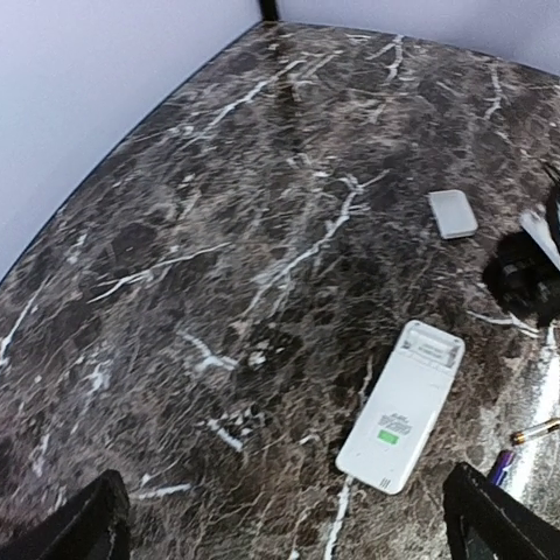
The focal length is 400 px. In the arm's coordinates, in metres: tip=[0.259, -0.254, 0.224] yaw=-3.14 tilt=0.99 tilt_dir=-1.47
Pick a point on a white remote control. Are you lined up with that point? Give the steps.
White remote control: at (383, 448)
Going straight down, the gripper lands at: (330, 501)
Gap right in the picture ≈ 0.042 m
Gap up in the picture ≈ 0.037 m
Picture right, in the arm's axes = (cos(yaw), sin(yaw)) = (cos(-3.14), sin(-3.14)) = (-1.000, -0.002)
Picture up, in the arm's axes = (-sin(yaw), cos(yaw)) = (0.002, -1.000)
Move = gap right × picture right + gap up × picture up = 0.042 × (-1.000, -0.002) + 0.037 × (0.002, -1.000) = (-0.042, -0.037) m
Target = tip + move = (0.259, -0.254) + (-0.042, -0.037) = (0.217, -0.291) m
Length of the move = √((-0.042)² + (-0.037)²) = 0.056 m
Lined up (within 0.02 m)? 0.056 ≥ 0.02, so no
